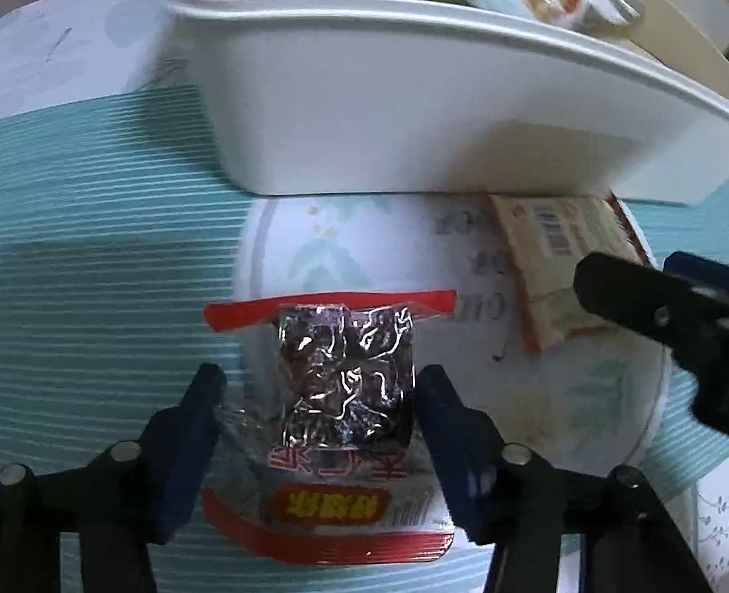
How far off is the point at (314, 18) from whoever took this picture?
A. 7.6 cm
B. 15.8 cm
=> A
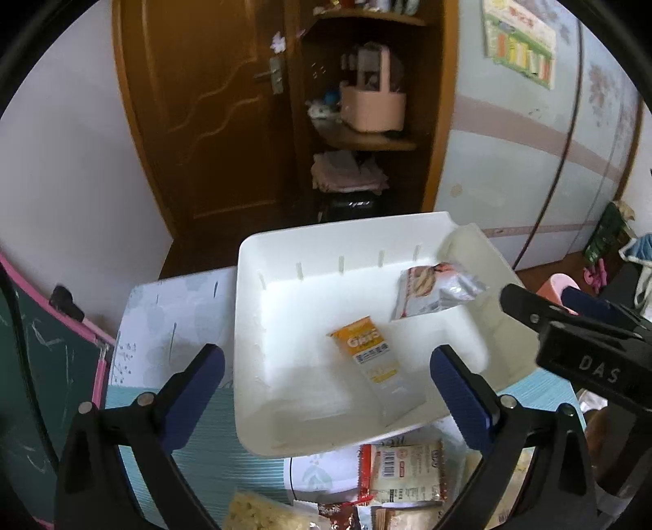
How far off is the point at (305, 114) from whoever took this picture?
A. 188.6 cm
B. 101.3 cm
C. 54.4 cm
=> B
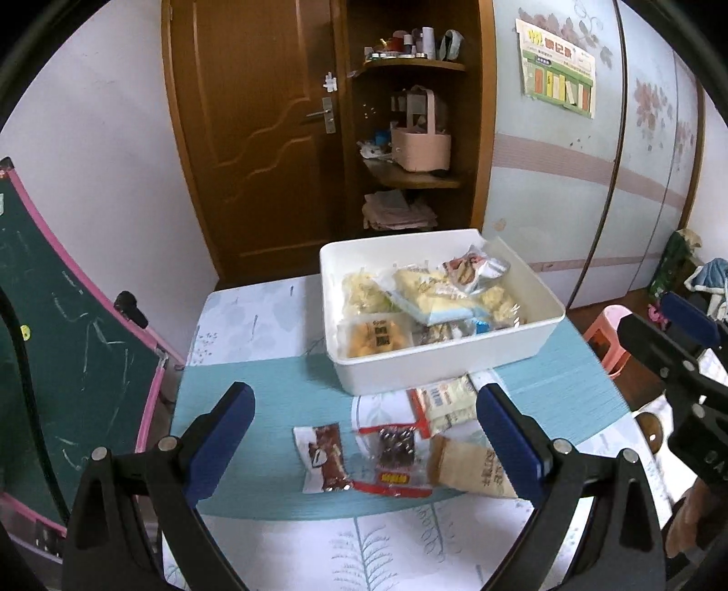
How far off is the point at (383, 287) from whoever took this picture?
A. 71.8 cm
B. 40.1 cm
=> B
